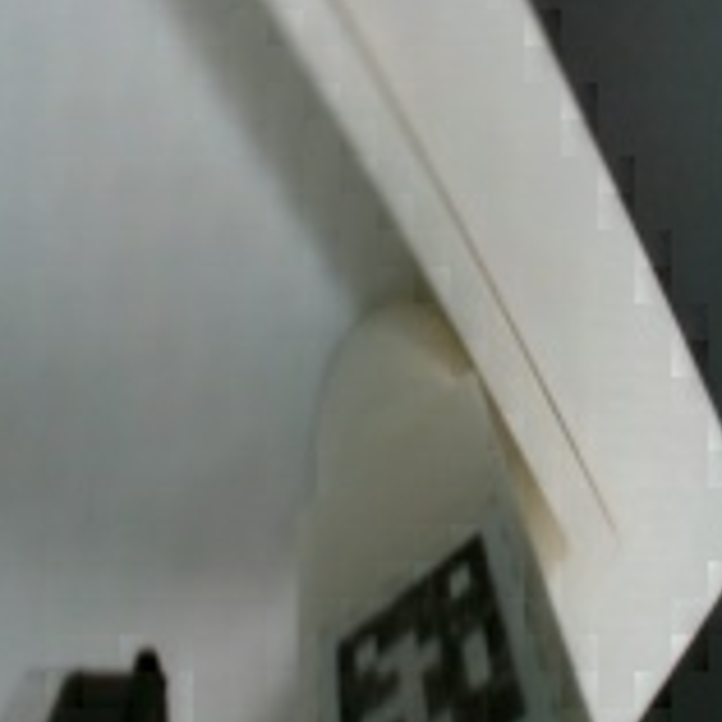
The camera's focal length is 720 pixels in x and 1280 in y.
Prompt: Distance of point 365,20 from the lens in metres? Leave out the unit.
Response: 0.103

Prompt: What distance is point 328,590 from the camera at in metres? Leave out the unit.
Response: 0.098

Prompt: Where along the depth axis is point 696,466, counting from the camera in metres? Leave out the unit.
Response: 0.123

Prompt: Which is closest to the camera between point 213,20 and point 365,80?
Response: point 365,80

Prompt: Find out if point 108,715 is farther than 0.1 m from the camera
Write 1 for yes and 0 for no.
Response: 0

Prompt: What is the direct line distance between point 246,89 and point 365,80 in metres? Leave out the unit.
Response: 0.031

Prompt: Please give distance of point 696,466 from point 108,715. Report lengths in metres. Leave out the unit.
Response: 0.096

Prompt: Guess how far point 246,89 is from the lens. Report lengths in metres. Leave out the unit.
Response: 0.128

